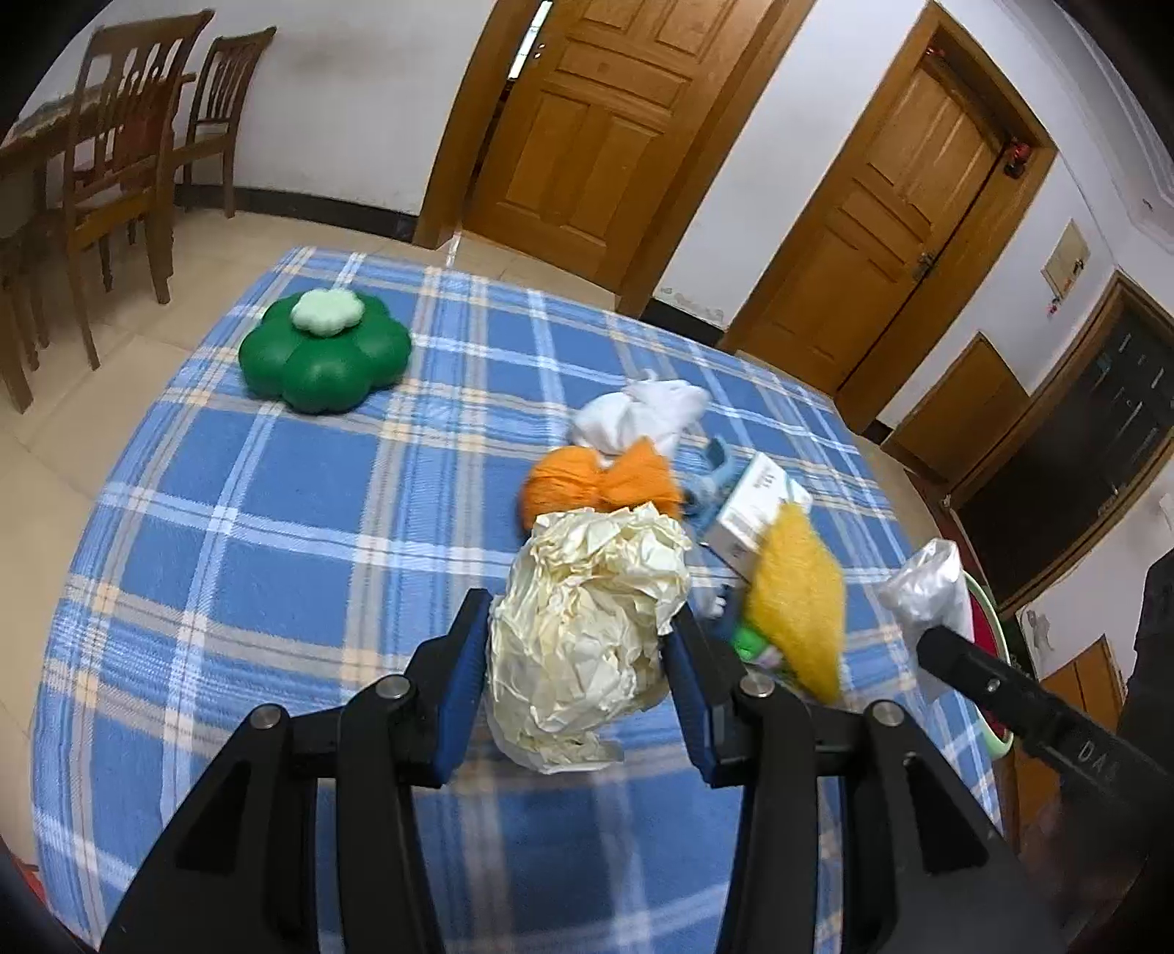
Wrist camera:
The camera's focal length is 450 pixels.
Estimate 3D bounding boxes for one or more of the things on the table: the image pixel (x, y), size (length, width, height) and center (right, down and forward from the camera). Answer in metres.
- white cloth: [573, 649]; [0.054, 0.041, 0.084]; [-0.010, 0.053, 0.114] m

